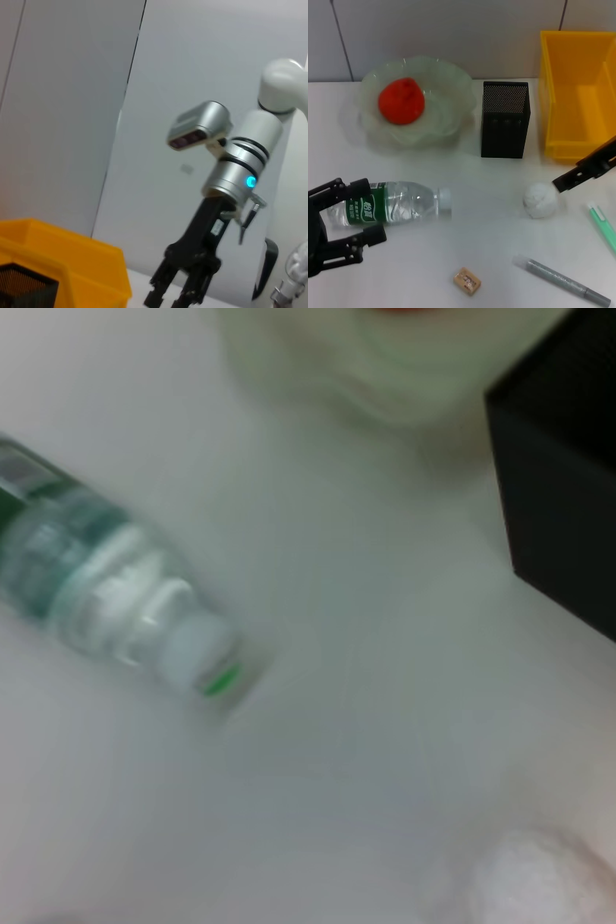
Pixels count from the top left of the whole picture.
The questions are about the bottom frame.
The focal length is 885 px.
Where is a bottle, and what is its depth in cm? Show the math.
Position in the image: (72, 571)
Endpoints: (42, 630), (120, 507)
Span in pixels = sqrt((120 - 42)^2 + (630 - 507)^2) = 146 px
Physical span ≈ 5.7 cm
Distance = focal length * physical span / span in pixels = 885 * 5.7 / 146 = 34.6 cm
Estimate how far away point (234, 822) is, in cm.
32.6
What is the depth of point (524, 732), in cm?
31.4
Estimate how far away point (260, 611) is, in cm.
36.6
